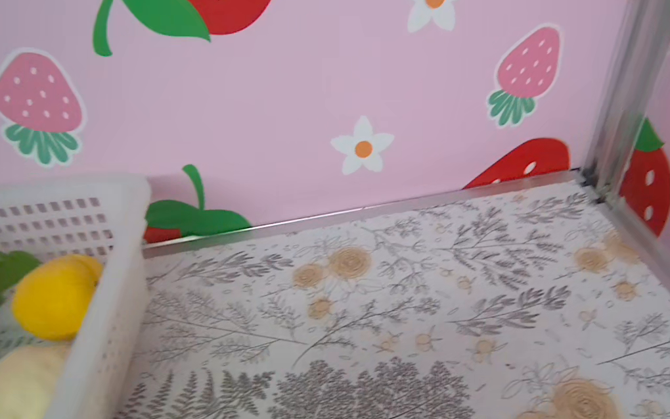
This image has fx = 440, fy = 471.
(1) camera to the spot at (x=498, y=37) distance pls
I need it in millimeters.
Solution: Around 411 mm.
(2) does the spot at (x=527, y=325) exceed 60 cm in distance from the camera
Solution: No
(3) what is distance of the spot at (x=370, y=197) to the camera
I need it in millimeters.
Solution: 496 mm or so.
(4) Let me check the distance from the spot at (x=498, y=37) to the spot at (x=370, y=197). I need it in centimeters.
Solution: The distance is about 19.8 cm.
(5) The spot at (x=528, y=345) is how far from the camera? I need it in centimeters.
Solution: About 32.9 cm.
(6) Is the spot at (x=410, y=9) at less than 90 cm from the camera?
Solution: Yes
